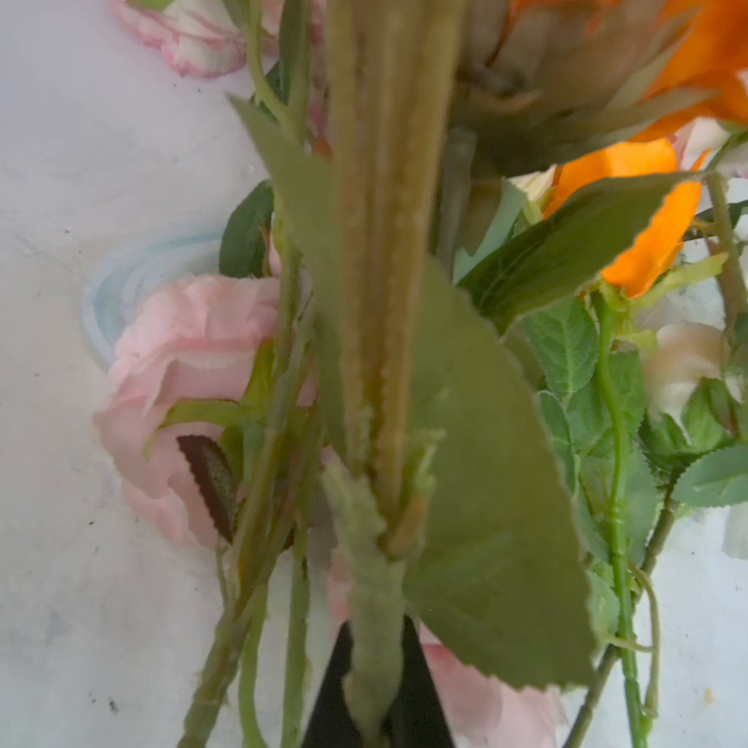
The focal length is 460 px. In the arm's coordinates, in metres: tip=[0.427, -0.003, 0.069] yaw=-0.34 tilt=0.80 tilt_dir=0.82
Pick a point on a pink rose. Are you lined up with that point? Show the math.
Pink rose: at (185, 350)
Spot straight below the gripper: (305, 603)
Offset right in the picture ≈ -0.041 m
Offset up in the picture ≈ 0.059 m
Picture right, in the arm's axes = (cos(yaw), sin(yaw)) = (cos(-0.34), sin(-0.34)) = (0.943, -0.333)
Picture up, in the arm's axes = (-sin(yaw), cos(yaw)) = (0.333, 0.943)
Move = offset right × picture right + offset up × picture up = -0.041 × (0.943, -0.333) + 0.059 × (0.333, 0.943) = (-0.019, 0.069) m
New position = tip + move = (0.427, -0.003) + (-0.019, 0.069) = (0.408, 0.066) m
Distance to move = √((-0.019)² + 0.069²) = 0.072 m
Lined up (within 0.02 m)? 0.072 ≥ 0.02, so no
